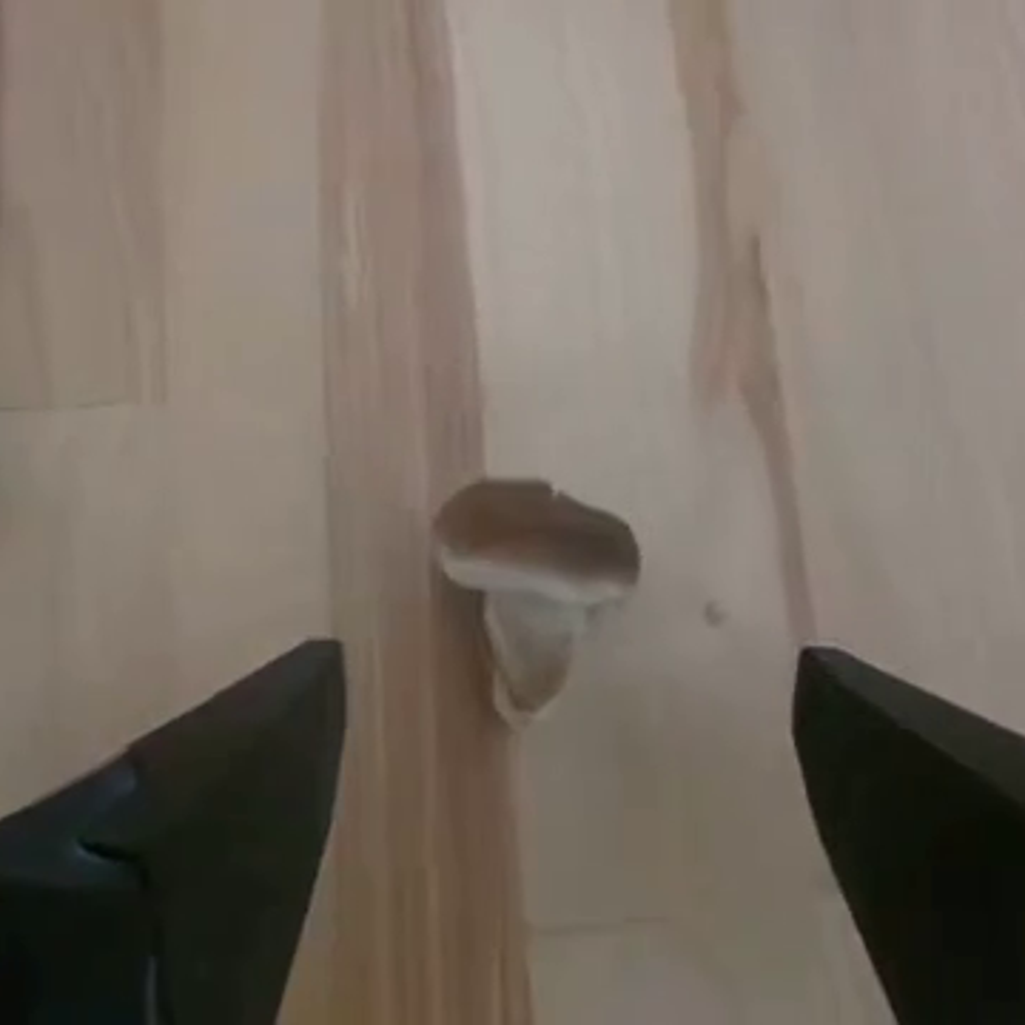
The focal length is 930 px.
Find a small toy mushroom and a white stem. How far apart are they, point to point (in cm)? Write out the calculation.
Small toy mushroom: at (533, 550), depth: about 11.6 cm
White stem: at (533, 624), depth: about 11.8 cm
Offset across the image: about 0.9 cm
Depth offset = 11.8 - 11.6 = 0.2 cm
Straight-line distance = sqrt(offset across the image^2 + depth offset^2) = sqrt(0.9^2 + 0.2^2) = 0.9 cm
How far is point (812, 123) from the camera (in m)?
0.16
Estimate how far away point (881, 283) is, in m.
0.15
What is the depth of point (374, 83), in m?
0.15
